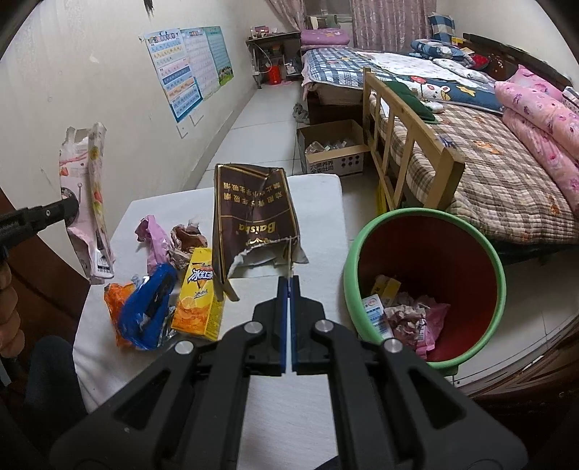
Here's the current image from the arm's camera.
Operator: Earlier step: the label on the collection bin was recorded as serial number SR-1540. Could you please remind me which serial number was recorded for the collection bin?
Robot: The recorded serial number was SR-1540.
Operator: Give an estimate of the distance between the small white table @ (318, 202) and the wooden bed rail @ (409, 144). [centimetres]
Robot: approximately 31.5 centimeters
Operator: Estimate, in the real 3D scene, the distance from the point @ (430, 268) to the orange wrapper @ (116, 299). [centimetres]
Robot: approximately 54.0 centimeters
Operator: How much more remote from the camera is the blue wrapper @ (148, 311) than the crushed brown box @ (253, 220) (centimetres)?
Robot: approximately 10.8 centimeters
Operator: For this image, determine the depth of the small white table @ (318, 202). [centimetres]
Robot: approximately 38.6 centimeters
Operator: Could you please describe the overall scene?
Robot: The photo shows a room with a white table holding several crumpled packages and wrappers, next to a round green-rimmed bin with a few items inside. Beds with patterned bedding are on the right and at the back, and posters hang on the pale wall to the left. Dark robotic arms or grippers reach in from the edges, and one at the left is holding a wrapper.
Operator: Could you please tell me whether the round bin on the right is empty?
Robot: No, it isn't.
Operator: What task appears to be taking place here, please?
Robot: Clearing wrappers into a bin.
